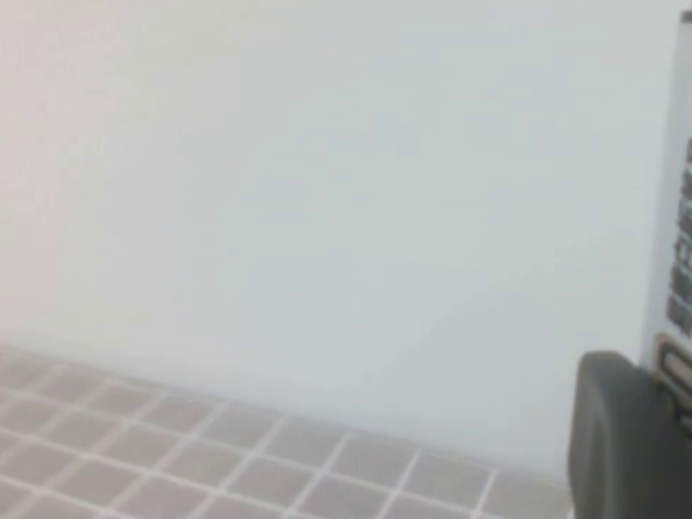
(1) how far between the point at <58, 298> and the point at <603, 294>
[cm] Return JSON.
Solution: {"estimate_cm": 41.5}
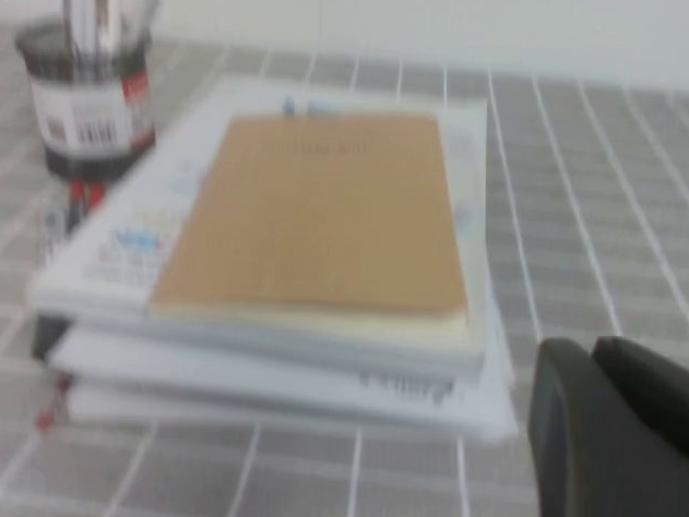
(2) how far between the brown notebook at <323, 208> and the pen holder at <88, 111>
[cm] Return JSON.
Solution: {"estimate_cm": 20.9}
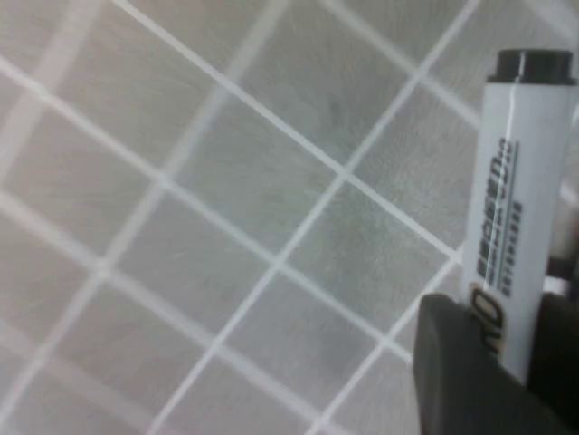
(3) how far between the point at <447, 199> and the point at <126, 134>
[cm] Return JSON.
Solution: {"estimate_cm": 11.7}
